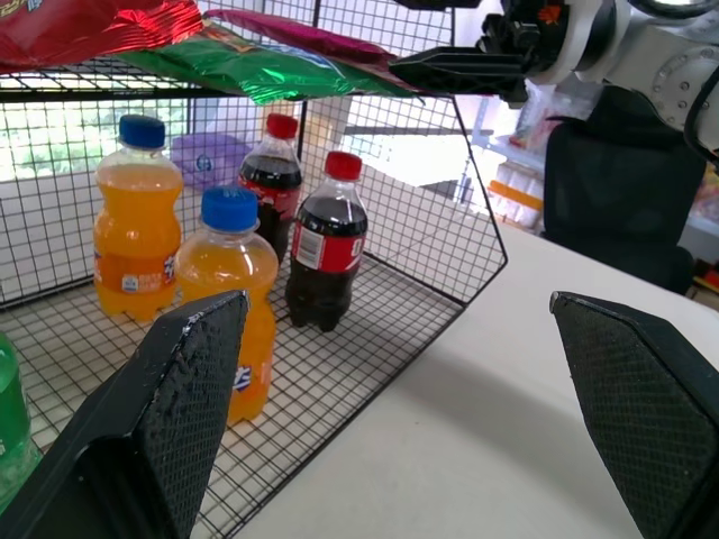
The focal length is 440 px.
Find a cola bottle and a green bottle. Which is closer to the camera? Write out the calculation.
Cola bottle: at (330, 224), depth ≈ 34.1 cm
Green bottle: at (18, 449), depth ≈ 19.4 cm
Compare the depths: 19.4 < 34.1
Answer: green bottle
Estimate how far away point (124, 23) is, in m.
0.151
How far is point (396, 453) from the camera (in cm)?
29.7
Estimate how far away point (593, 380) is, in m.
0.085
